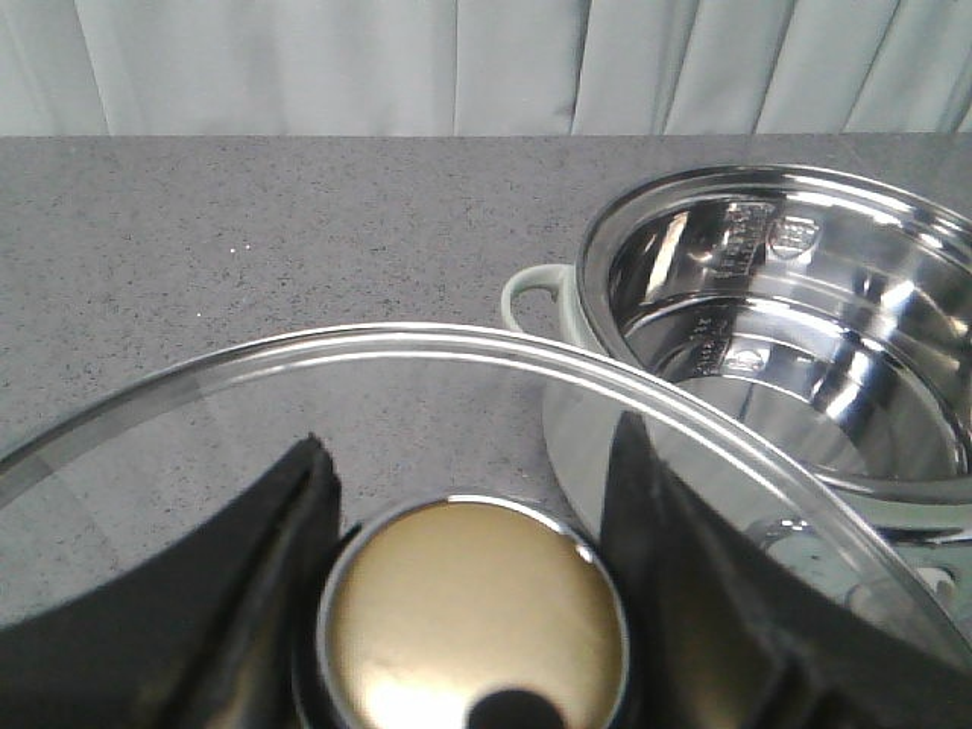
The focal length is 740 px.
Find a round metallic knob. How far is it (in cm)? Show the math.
Position in the image: (471, 614)
Edge pixels: (319, 612), (621, 612)
Apparent size = 621 - 319 = 302 px
Actual size ≈ 3.9 cm
Depth = focal length · actual size / apparent size = 740 · 3.9 / 302 = 9.6 cm
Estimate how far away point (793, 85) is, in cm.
72.6
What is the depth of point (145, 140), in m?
0.693
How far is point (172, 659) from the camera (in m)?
0.065
